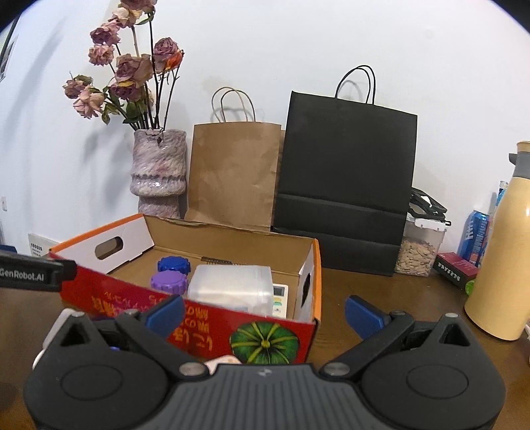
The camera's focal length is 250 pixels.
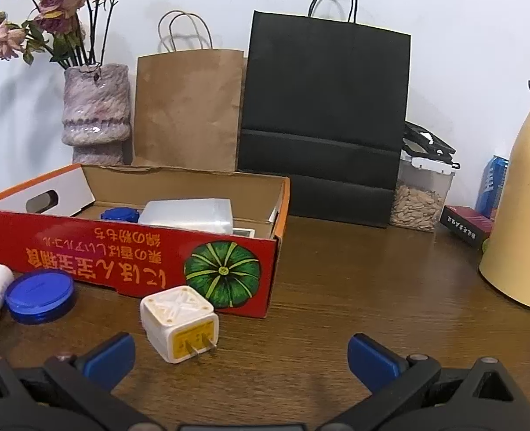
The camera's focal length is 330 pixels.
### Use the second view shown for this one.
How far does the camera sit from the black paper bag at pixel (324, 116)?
48 cm

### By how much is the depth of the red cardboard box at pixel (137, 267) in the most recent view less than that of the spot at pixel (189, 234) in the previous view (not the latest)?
18 cm

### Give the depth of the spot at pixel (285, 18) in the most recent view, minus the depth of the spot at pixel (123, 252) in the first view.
8 cm

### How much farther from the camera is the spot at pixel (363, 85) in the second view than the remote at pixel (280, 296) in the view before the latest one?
15 cm

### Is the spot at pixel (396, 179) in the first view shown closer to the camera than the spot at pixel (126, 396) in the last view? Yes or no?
No

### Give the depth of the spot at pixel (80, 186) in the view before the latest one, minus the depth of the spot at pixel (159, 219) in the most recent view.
38 cm

